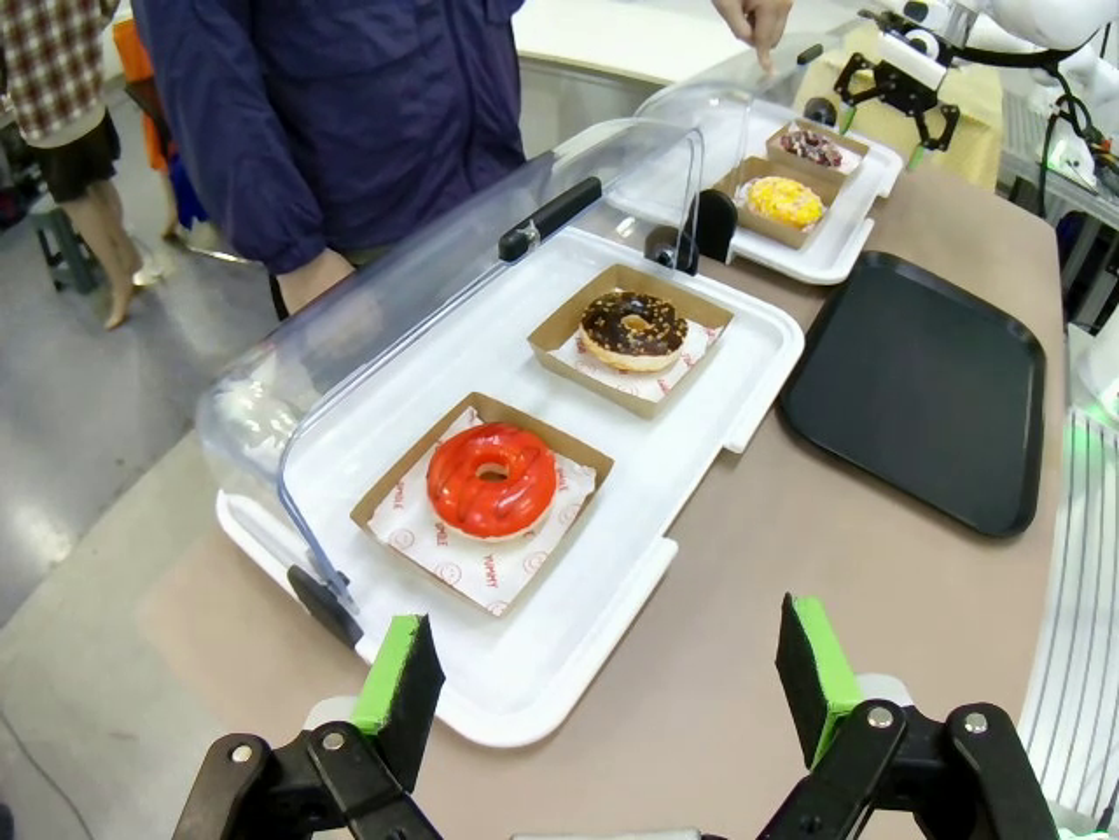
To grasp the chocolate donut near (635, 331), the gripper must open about 91 mm.
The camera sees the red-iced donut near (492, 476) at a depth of 448 mm.
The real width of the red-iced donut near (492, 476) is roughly 88 mm.
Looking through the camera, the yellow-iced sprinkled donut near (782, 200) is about 690 mm away.
